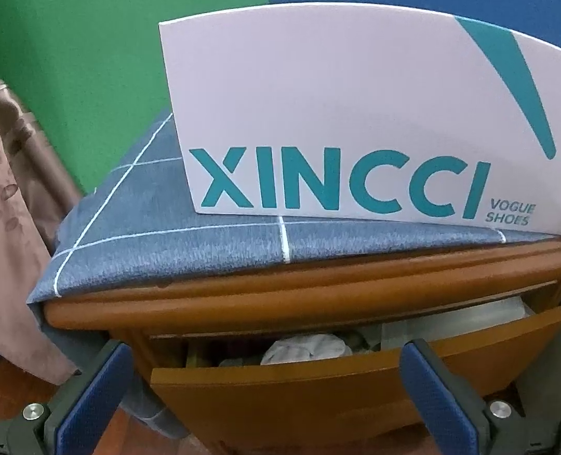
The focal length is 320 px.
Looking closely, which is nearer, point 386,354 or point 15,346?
point 386,354

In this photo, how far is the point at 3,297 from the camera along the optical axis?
1.336 feet

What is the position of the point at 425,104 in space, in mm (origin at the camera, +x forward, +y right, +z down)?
(132, 68, -59)

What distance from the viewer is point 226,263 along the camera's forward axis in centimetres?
14.3

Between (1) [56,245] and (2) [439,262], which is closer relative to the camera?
(2) [439,262]

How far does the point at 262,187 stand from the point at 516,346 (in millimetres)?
254

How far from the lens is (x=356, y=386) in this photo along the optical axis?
0.21 metres

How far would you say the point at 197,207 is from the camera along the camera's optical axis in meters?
0.19

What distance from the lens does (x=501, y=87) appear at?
11.6cm

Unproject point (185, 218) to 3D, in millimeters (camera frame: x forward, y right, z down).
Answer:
(187, -57, -6)

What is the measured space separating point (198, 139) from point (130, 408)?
27.4 cm

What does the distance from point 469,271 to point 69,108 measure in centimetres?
68.3

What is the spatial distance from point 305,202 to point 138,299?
104mm

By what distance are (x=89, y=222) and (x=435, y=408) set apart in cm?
21.7

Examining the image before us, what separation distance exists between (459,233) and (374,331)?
0.17 m

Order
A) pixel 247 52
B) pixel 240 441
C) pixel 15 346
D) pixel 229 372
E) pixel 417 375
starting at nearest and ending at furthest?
pixel 417 375
pixel 247 52
pixel 229 372
pixel 240 441
pixel 15 346

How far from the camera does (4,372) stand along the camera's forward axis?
0.55 metres

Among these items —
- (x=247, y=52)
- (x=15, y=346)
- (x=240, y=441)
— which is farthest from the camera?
(x=15, y=346)

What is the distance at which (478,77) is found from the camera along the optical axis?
116mm

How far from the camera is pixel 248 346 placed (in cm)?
27.5

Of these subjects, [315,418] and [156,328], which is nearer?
[156,328]

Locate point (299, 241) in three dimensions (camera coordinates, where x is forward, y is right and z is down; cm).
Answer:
(14.8, 0.9, 0.6)

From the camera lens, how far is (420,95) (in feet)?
0.42
